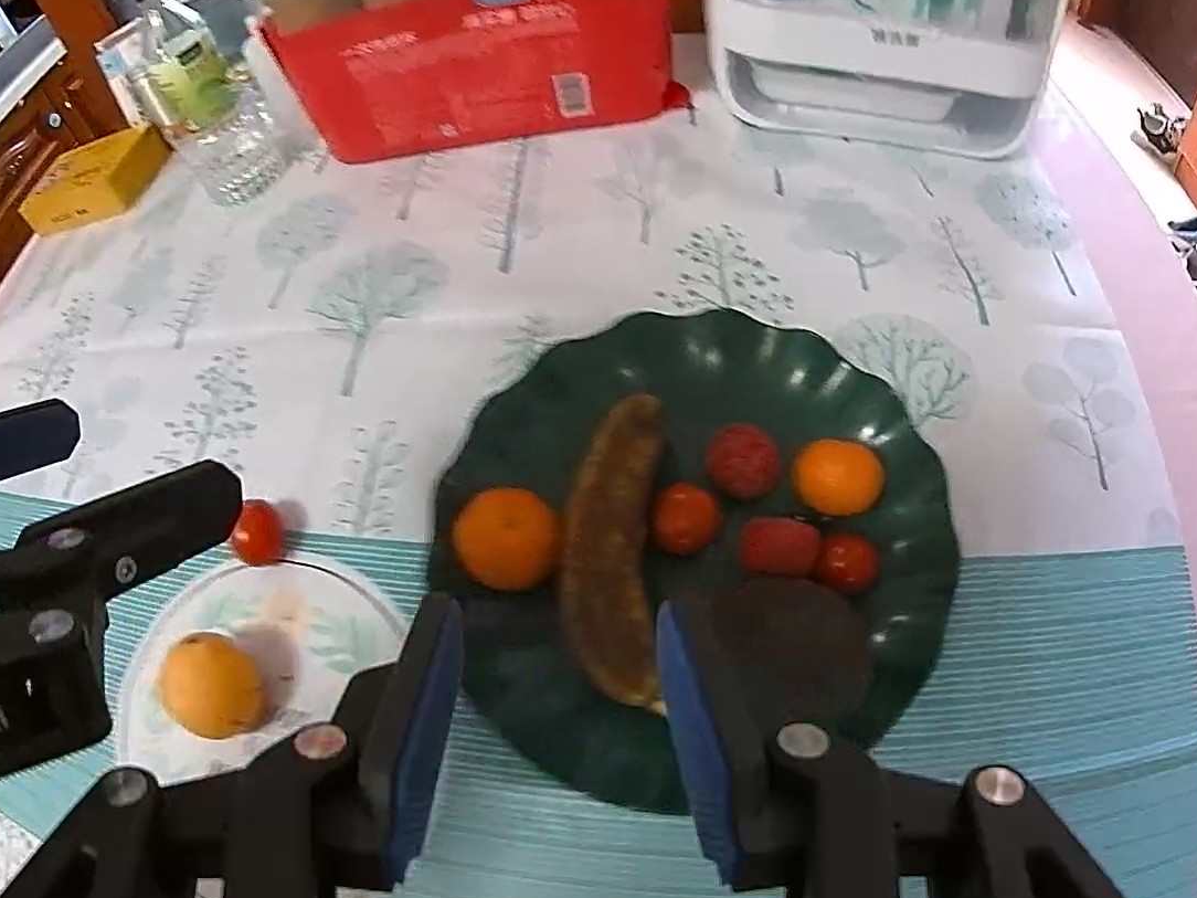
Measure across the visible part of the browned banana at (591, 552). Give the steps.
Physical size ≈ 3.5 cm
Edges: (560, 552), (645, 553)
Size in pixels = √((645 - 560)² + (553 - 552)²) = 85 px
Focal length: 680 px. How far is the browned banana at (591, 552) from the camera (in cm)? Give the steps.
Distance = focal length × physical size / size in pixels = 680 × 3.5 / 85 = 28.0 cm
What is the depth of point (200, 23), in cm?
50.7
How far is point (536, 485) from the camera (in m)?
0.324
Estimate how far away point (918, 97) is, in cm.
39.1
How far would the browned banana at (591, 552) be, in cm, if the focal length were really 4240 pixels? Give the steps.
Distance = focal length × physical size / size in pixels = 4240 × 3.5 / 85 = 174.6 cm
